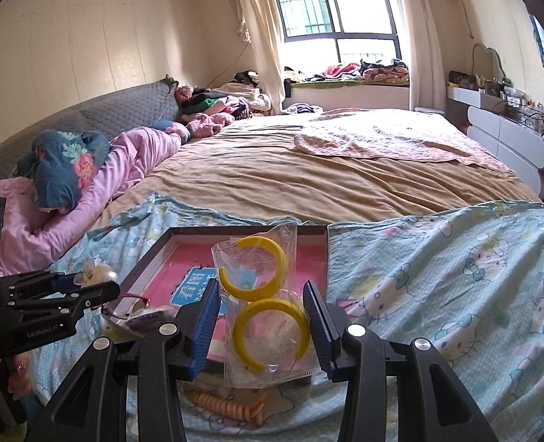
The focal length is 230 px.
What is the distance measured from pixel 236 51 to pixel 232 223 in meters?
2.792

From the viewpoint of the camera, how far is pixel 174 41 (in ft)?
6.260

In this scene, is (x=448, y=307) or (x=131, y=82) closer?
(x=448, y=307)

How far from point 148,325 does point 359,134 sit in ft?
3.076

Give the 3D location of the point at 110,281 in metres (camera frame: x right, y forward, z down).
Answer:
(-0.142, 0.162, 0.053)

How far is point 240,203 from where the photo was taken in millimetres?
550

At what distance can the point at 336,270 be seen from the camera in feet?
1.029

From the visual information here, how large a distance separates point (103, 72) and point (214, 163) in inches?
64.73

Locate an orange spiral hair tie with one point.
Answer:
(226,404)

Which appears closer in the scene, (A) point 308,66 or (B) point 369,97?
(B) point 369,97

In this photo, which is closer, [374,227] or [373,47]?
[374,227]

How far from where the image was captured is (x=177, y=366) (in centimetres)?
5.9

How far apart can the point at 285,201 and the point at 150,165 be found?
2.686ft

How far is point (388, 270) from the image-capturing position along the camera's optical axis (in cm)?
28.4

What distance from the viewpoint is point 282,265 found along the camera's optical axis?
0.113 meters

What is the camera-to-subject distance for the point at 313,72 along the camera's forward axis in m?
2.537

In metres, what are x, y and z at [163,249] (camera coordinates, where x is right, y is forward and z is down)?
(-0.206, 0.403, 0.052)

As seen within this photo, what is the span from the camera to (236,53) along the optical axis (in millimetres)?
2288
